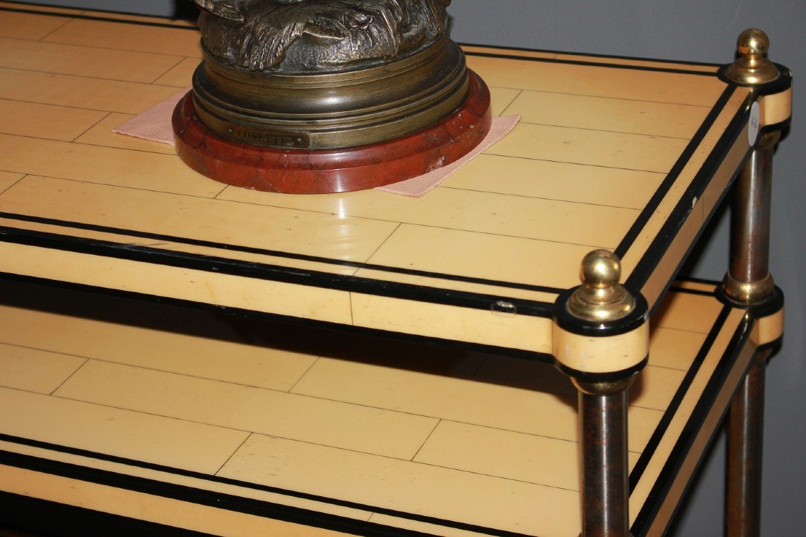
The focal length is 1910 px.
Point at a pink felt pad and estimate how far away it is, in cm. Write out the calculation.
Location: (406, 188)
Opposite edges: (113, 129), (503, 136)
Span in the image = √((503 - 113)² + (136 - 129)²) = 390 px
True span ≈ 27.1 cm
Distance = focal length · true span / span in the image = 1910 · 27.1 / 390 = 132.7 cm
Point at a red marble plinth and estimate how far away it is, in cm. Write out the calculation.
Location: (332, 161)
Opposite edges: (187, 164), (479, 141)
Span in the image = √((479 - 187)² + (164 - 141)²) = 293 px
True span ≈ 19.3 cm
Distance = focal length · true span / span in the image = 1910 · 19.3 / 293 = 125.8 cm
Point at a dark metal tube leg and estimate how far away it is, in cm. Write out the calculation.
Location: (751, 228)
Opposite edges: (745, 303), (764, 134)
Span in the image = √((764 - 745)² + (303 - 134)²) = 170 px
True span ≈ 12.4 cm
Distance = focal length · true span / span in the image = 1910 · 12.4 / 170 = 139.3 cm
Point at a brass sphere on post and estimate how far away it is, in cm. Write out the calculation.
Location: (600, 289)
Opposite edges: (600, 250), (600, 321)
Span in the image = 321 - 250 = 71 px
True span ≈ 4.0 cm
Distance = focal length · true span / span in the image = 1910 · 4.0 / 71 = 107.6 cm
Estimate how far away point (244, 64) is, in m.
1.236
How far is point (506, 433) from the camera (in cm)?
132.5
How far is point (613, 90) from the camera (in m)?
1.360
